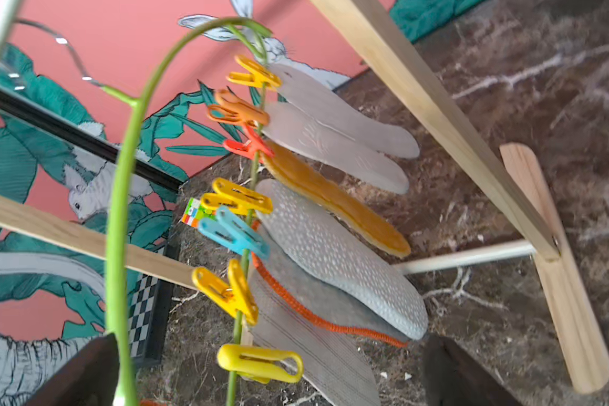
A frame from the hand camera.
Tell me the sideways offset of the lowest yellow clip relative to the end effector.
5 millimetres to the left
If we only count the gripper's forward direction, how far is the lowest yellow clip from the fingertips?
About 74 millimetres
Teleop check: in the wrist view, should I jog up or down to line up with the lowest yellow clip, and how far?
113 millimetres down
